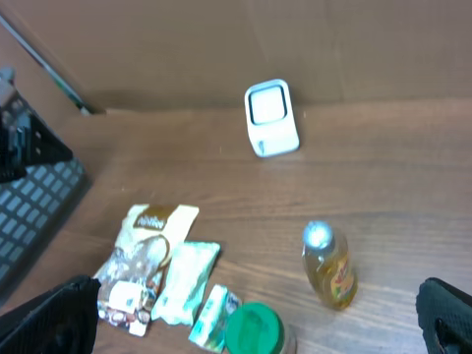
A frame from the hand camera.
Counting the bottle located at (332, 278) and the teal packet located at (223, 303), how many lie further left in the image than the teal packet located at (223, 303): one or none? Format: JSON
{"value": "none"}
Should the gripper head right in the camera's view if it wants to get sideways closer to the teal packet located at (223, 303)? Format: JSON
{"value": "no"}
Suppose the picture is rotated 270 degrees clockwise. Is the bottle located at (332, 278) then in the bottom or top half? Format: JSON
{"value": "top"}
